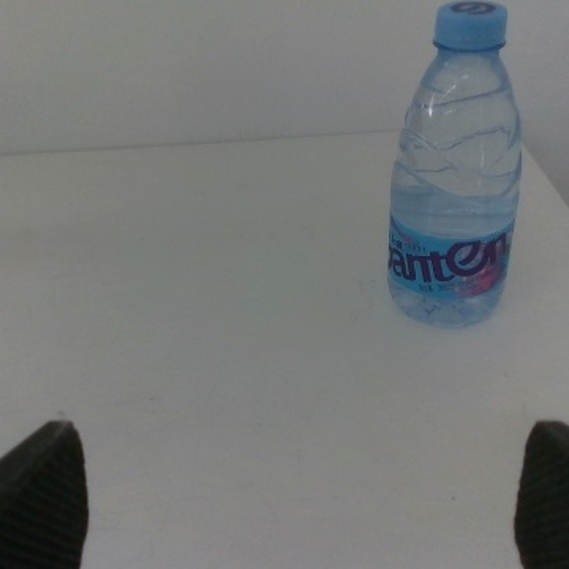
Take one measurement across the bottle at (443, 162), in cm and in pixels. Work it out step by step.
True size ≈ 6.1 cm
Edge pixels: (397, 158), (518, 169)
Size in pixels = √((518 − 397)² + (169 − 158)²) = 121 px
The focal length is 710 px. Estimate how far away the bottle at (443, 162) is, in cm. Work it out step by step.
Depth = focal length × true size ÷ size in pixels = 710 × 6.1 ÷ 121 = 35.8 cm
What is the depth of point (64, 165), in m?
0.615
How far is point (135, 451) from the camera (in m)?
0.341
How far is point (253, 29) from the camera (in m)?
0.584
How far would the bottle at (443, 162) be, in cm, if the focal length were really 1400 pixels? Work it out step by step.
Depth = focal length × true size ÷ size in pixels = 1400 × 6.1 ÷ 121 = 70.6 cm
